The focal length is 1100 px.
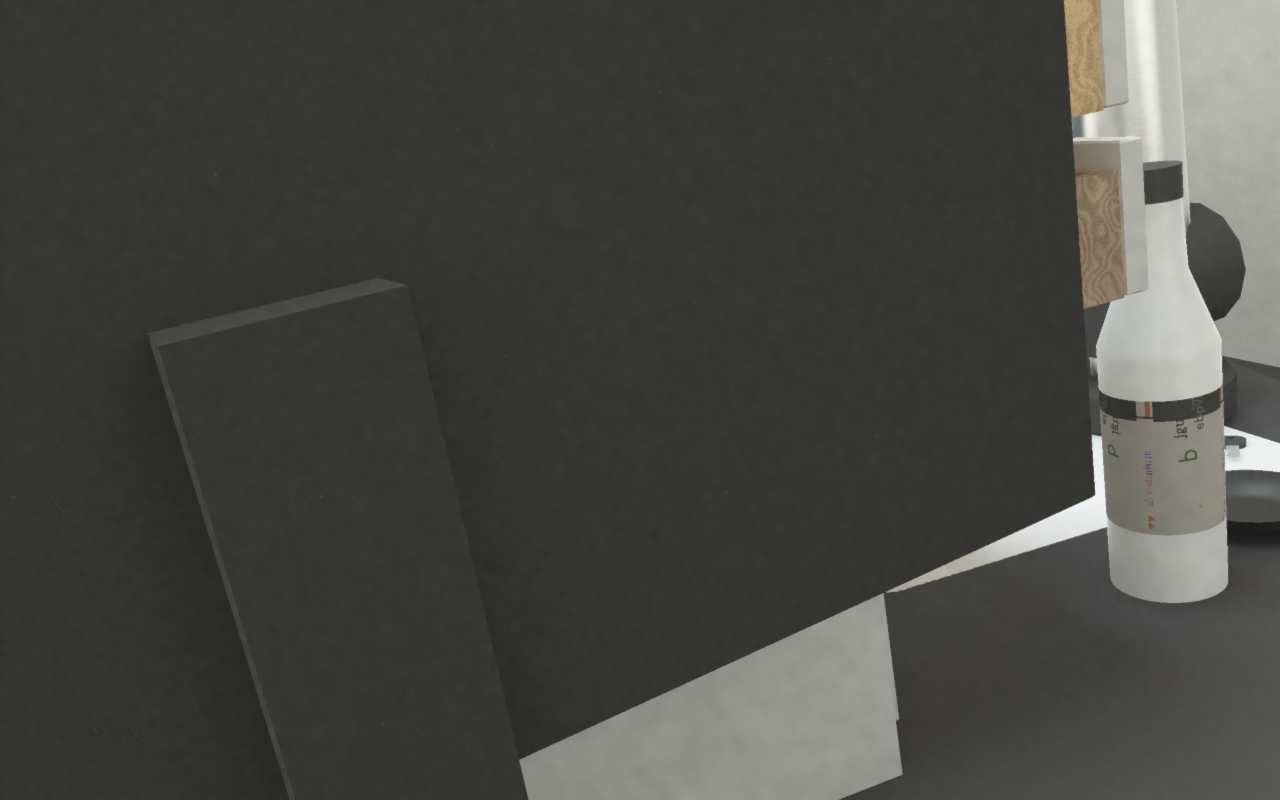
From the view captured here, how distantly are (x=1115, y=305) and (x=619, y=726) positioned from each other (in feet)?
1.121

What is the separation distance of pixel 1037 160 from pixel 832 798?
0.284m

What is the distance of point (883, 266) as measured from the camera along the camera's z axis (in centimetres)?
35.4

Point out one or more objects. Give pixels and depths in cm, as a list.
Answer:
- bottle [1164,419]: 56.4 cm

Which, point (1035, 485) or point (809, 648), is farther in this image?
point (809, 648)

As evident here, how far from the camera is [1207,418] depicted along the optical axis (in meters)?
0.565

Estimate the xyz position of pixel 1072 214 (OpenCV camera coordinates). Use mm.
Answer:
(154, -66, 391)

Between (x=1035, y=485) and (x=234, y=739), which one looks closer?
(x=234, y=739)

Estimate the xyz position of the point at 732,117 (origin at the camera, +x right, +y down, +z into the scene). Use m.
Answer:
(0.027, -0.082, 0.318)

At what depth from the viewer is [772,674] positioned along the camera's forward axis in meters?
0.461

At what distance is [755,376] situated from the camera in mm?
337

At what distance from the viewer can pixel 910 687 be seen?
0.560 m

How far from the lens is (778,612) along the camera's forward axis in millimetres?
356

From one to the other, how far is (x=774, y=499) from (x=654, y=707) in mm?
140

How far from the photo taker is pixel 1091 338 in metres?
0.826

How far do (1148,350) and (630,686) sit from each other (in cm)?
36.3

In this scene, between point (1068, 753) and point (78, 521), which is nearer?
point (78, 521)

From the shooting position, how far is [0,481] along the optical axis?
244mm
